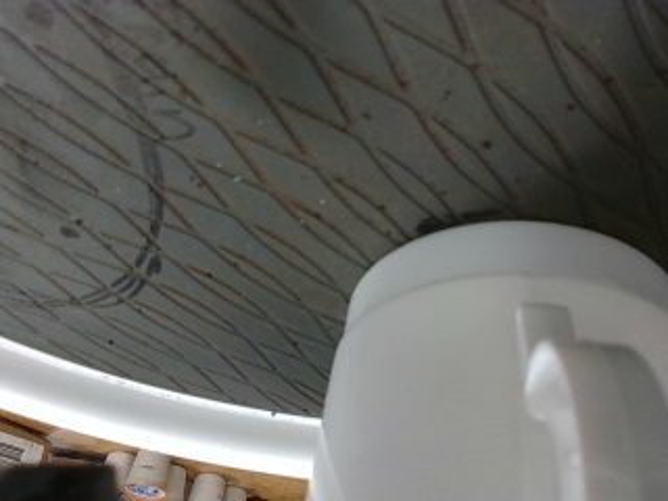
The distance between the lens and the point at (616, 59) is 8.2 centimetres.
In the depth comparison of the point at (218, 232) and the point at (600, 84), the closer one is the point at (600, 84).
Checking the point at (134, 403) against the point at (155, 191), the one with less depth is the point at (155, 191).
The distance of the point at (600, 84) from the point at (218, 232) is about 6.8 centimetres.
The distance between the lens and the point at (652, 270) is 10.8 centimetres.
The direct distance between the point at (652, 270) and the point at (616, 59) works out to 4.1 centimetres.
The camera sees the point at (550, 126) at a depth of 9.1 centimetres.
